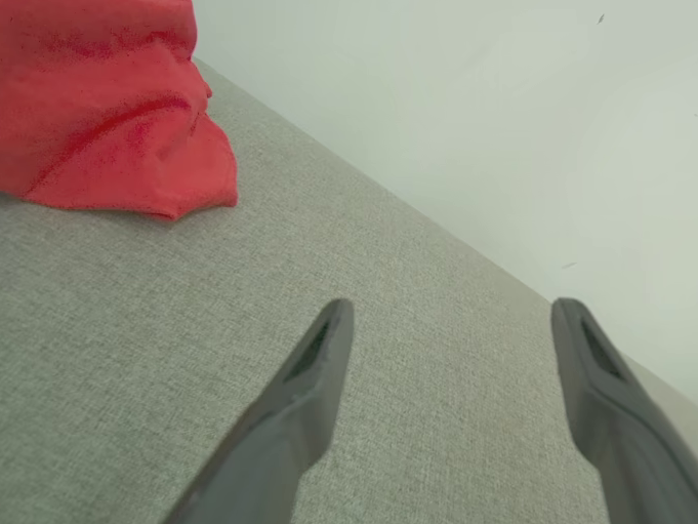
more distant: the surface at (112, 431) or the surface at (388, 450): surface at (388, 450)
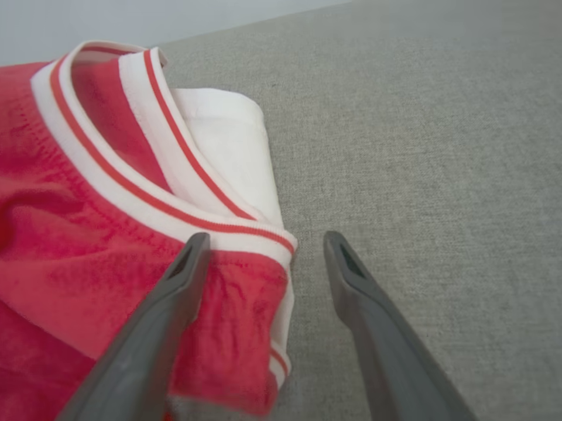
more distant: the surface at (61, 327) or the surface at (205, 203): surface at (205, 203)
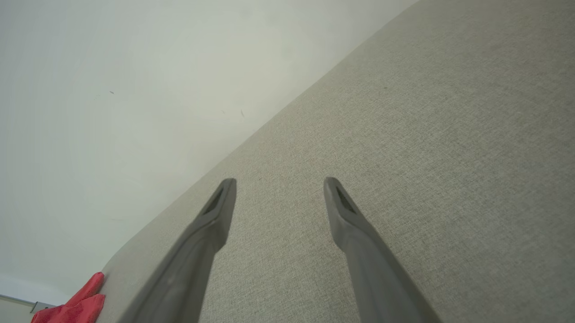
more distant: the surface at (492, 214) or the surface at (475, 72): surface at (475, 72)
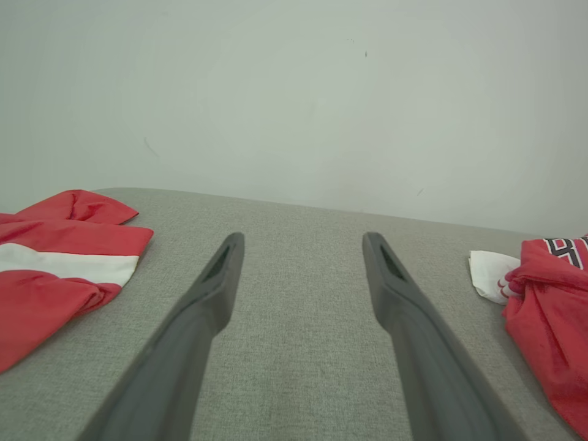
more distant: the surface at (511, 119) or the surface at (432, 283): surface at (511, 119)
